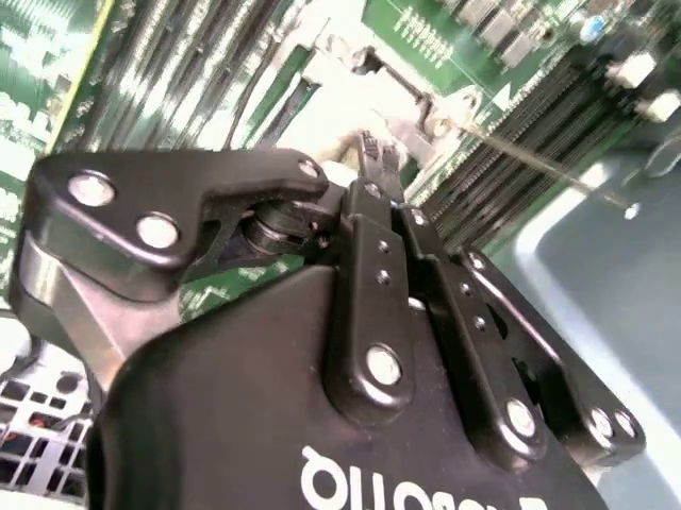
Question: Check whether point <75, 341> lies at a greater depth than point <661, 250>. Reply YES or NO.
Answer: NO

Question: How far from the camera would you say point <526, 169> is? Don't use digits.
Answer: one hundred seventy-two millimetres

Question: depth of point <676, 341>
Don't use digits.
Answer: one hundred twenty-seven millimetres

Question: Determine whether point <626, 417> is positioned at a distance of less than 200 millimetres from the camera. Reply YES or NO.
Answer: YES

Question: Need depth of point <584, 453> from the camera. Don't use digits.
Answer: eighty-eight millimetres

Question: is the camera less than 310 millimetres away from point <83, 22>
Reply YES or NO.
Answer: YES

